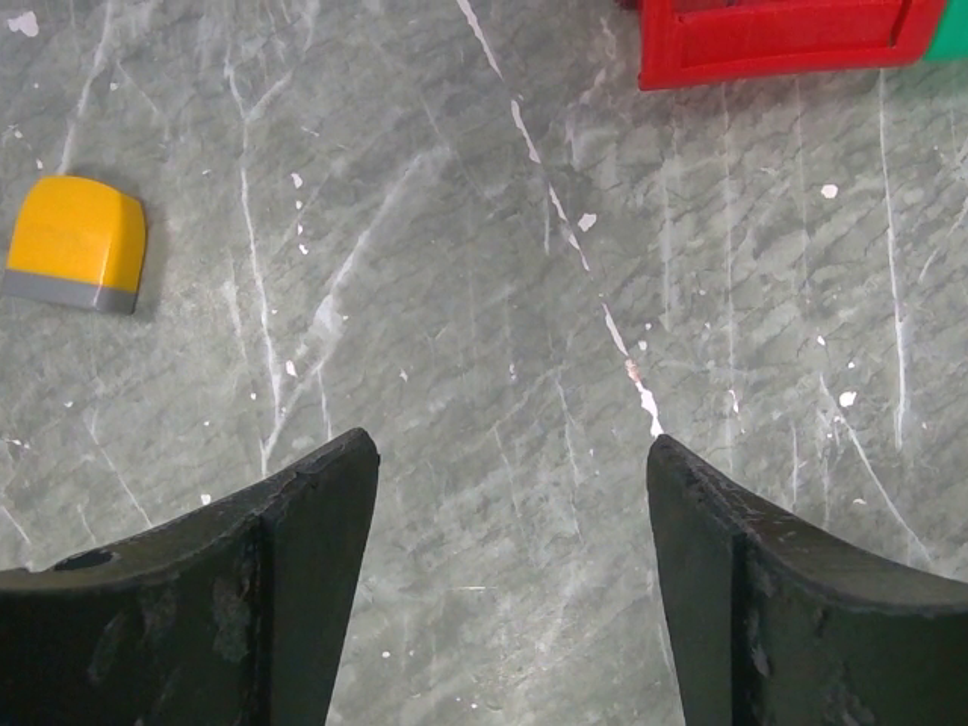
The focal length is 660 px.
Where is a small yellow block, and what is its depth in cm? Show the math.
Position in the image: (77, 250)
Edges: (67, 305), (89, 180)
Apparent span = √((89 − 67)² + (305 − 180)²) = 127 px
Physical span ≈ 5.1 cm
Depth = focal length × physical span / apparent span = 660 × 5.1 / 127 = 26.5 cm
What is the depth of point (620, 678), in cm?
28.6
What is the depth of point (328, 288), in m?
0.285
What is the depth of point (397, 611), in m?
0.282
